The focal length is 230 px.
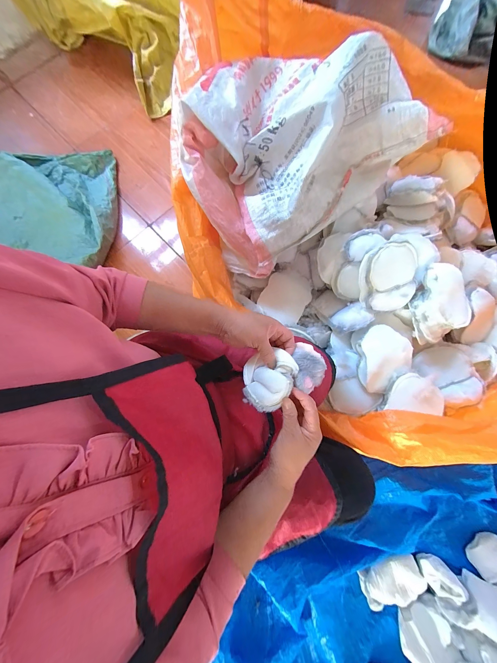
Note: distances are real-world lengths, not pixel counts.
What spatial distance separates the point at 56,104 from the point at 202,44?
3.640ft

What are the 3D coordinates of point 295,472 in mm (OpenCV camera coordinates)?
(71, 212, 340)

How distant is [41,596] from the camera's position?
12.2 cm

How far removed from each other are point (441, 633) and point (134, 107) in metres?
2.29

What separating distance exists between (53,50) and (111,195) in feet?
3.08

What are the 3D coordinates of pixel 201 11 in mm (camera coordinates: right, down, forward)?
(-105, -721, 509)

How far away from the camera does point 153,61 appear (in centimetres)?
104.0

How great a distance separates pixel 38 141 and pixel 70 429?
65.05 inches

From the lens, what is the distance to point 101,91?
1133 mm

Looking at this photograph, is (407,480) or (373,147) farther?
(407,480)

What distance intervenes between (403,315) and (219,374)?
0.51 m

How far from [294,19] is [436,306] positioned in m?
0.81

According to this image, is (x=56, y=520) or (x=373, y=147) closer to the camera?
(x=56, y=520)

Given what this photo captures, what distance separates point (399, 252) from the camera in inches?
21.56

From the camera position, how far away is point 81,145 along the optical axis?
1123 millimetres

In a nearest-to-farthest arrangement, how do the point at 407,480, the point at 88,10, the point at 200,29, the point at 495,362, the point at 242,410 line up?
the point at 242,410
the point at 200,29
the point at 495,362
the point at 407,480
the point at 88,10

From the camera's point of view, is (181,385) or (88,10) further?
(88,10)

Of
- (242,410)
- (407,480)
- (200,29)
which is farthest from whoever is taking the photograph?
(407,480)

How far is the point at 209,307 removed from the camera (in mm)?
360

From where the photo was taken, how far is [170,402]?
0.841 ft

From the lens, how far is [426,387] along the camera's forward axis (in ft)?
1.81

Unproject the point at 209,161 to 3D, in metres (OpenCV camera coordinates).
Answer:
(-0.102, -0.453, 0.601)

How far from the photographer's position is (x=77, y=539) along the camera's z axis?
0.14 metres
